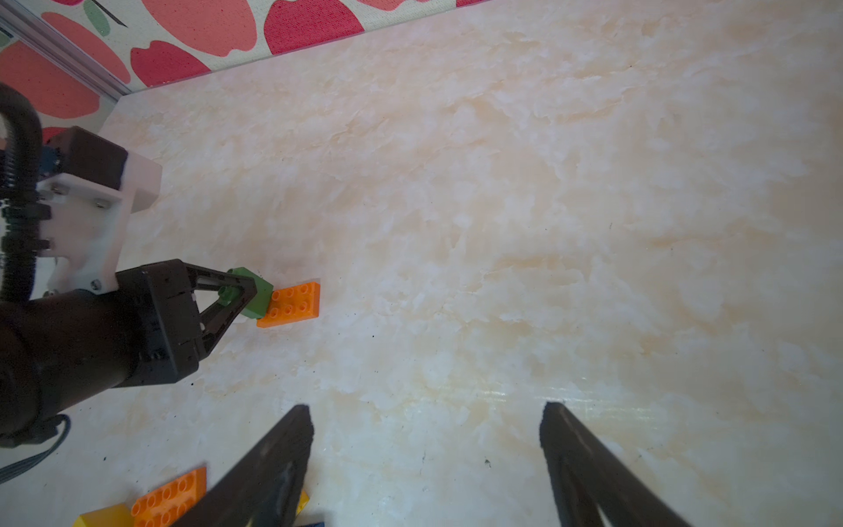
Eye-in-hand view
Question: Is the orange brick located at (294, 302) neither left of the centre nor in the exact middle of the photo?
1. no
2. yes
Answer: 1. no

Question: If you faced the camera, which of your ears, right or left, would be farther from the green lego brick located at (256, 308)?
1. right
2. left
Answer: 2. left

